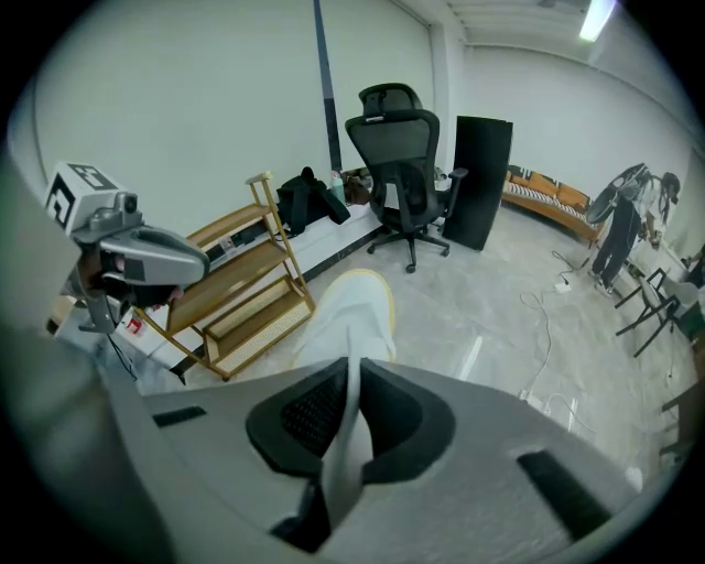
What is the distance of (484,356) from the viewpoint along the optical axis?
69.1cm

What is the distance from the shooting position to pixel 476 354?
0.71 meters

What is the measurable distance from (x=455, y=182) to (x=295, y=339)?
1.38 meters

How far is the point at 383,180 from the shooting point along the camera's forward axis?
88.5 centimetres

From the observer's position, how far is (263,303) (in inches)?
40.33

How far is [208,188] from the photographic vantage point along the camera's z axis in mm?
682

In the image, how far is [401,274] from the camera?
1.21 meters

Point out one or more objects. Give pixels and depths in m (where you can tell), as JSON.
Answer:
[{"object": "black cabinet", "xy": [481, 183], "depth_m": 0.960}, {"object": "black office chair", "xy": [401, 176], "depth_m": 0.829}, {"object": "slipper", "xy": [351, 315]}]

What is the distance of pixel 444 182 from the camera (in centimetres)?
210.0

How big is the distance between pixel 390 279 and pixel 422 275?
0.24 meters

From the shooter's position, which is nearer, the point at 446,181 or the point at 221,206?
the point at 221,206

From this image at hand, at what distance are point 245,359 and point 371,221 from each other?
1411 mm

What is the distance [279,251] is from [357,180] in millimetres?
845

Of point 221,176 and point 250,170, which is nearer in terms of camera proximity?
point 221,176

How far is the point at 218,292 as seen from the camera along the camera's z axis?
58.8 cm

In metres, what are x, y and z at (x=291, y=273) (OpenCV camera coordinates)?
(-0.422, -0.029, 1.086)

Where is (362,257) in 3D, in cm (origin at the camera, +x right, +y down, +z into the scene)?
(8.3, -17.9, 141.5)

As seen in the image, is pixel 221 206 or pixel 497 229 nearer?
pixel 221 206
